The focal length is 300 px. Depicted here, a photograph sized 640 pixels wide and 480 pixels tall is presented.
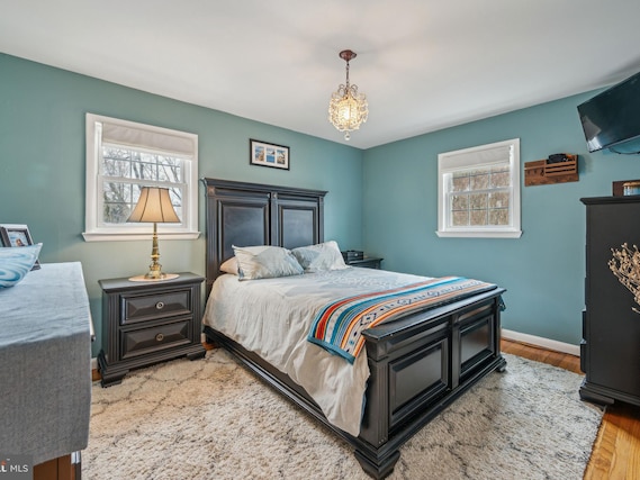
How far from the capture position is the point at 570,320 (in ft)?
10.1

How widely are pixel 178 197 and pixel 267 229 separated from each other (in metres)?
1.05

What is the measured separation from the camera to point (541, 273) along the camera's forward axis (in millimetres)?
3250

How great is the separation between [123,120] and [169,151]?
45 cm

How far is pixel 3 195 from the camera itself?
230cm

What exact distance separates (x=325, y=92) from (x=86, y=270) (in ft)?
8.97

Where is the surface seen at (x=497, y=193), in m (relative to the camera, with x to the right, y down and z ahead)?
(2.10, -0.54, 3.65)

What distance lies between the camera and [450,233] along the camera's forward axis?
12.9 ft

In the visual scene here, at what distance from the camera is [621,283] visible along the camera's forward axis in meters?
2.05

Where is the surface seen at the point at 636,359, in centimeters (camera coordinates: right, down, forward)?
(203, 77, 200)

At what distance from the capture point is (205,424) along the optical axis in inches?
73.9

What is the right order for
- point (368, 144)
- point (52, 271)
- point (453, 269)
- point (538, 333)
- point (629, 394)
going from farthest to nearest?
point (368, 144) > point (453, 269) > point (538, 333) > point (629, 394) > point (52, 271)

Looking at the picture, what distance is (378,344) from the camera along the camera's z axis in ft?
5.03

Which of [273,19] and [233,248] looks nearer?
[273,19]

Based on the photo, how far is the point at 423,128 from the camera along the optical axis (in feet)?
13.2

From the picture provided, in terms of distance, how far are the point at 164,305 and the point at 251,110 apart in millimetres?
2243

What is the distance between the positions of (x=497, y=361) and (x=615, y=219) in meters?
1.34

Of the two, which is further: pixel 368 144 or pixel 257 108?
pixel 368 144

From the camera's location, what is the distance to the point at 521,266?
3.39 m

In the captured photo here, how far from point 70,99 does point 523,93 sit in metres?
4.14

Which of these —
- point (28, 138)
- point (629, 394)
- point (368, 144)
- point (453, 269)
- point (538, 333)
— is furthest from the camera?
point (368, 144)

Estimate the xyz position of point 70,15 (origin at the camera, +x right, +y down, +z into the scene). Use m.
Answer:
(-1.58, -1.42, 1.90)

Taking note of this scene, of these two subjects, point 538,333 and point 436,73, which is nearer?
point 436,73
